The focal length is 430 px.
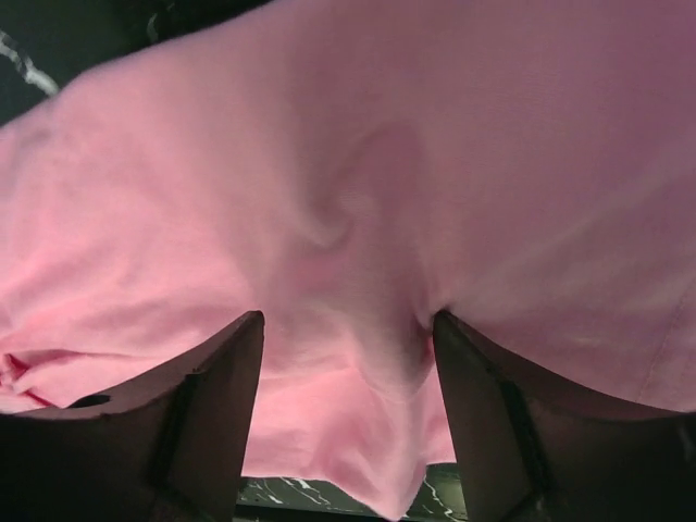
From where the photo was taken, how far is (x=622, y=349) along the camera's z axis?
5.11 inches

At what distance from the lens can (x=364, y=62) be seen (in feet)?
0.32

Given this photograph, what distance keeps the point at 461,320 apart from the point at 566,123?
0.213 ft

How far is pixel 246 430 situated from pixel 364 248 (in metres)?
0.06

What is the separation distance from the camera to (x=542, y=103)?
0.10 m

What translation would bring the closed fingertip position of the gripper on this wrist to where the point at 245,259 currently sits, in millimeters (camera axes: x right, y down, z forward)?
(-36, -22, 1)

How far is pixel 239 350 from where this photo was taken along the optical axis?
0.12m

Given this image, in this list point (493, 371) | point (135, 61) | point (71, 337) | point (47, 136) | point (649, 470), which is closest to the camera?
point (649, 470)

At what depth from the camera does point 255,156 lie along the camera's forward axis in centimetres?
12.2

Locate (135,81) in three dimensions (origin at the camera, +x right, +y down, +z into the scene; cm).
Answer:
(-6.0, -5.1, 11.7)

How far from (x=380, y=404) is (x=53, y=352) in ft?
0.62

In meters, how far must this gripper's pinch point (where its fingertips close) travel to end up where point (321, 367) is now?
0.03

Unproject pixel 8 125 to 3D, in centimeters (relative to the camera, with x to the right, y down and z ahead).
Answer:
(-11.6, -4.7, 14.2)

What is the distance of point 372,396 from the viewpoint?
0.17 meters

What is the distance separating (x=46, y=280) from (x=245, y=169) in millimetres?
128

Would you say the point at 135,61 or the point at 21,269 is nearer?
the point at 135,61

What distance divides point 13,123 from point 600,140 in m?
0.18

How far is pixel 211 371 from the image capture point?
94 mm

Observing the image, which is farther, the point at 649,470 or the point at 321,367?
the point at 321,367

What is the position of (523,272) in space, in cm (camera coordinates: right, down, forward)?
(4.8, 0.2, 12.0)

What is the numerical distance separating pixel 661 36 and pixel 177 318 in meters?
0.18

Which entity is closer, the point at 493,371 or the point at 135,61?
the point at 493,371

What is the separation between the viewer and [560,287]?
12.0 centimetres

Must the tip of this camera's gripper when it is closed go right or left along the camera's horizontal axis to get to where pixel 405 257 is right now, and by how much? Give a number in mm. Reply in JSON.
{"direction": "right", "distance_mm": 18}

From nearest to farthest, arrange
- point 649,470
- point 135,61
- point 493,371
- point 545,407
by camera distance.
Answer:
point 649,470 < point 545,407 < point 493,371 < point 135,61

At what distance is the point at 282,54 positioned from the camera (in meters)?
0.10

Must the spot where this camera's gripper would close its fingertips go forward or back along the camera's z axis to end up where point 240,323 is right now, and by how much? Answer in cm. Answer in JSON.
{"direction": "back", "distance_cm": 2.1}
